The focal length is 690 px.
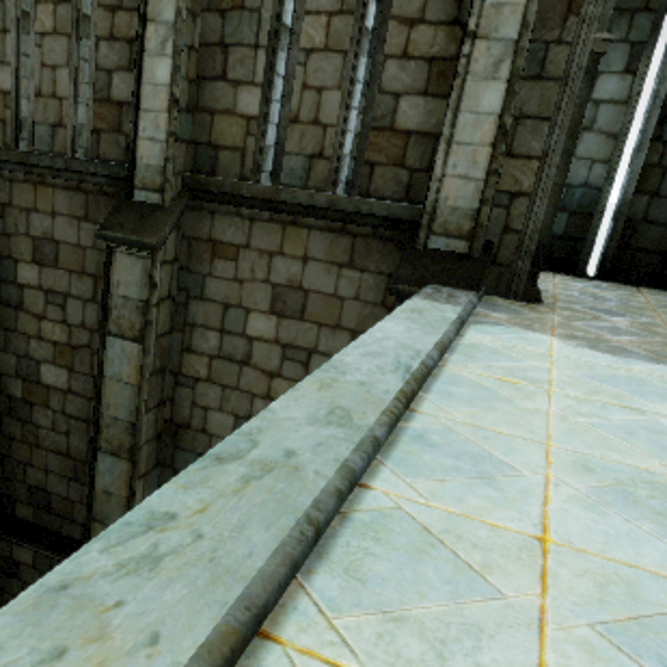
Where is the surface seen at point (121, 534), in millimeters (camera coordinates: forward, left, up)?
(1887, 618, -587)

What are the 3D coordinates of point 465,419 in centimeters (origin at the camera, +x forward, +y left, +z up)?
(374, -65, -47)

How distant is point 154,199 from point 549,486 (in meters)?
6.84

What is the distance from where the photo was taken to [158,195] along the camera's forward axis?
863 centimetres

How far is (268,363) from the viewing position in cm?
903

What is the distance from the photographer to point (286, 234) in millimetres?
8663

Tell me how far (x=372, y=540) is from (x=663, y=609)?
897mm

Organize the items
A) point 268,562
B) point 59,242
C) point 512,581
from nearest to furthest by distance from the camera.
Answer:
point 268,562 → point 512,581 → point 59,242

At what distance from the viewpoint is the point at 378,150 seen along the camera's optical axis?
828cm

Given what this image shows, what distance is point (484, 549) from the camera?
2.42m

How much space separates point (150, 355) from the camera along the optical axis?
28.6ft

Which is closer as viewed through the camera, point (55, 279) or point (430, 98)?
point (430, 98)

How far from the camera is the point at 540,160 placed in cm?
757

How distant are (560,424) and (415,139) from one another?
16.2 feet

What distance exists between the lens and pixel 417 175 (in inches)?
323

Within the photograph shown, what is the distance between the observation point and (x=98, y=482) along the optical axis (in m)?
9.21

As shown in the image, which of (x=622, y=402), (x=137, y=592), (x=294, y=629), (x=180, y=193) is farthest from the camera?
(x=180, y=193)

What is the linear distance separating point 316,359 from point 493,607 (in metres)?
6.82

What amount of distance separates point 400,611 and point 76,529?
9.86m

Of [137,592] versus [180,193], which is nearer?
[137,592]

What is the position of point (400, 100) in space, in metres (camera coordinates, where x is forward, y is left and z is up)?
(8.13, -0.63, 2.47)

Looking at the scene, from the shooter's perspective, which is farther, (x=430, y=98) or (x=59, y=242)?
(x=59, y=242)

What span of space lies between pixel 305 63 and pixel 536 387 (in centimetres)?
528
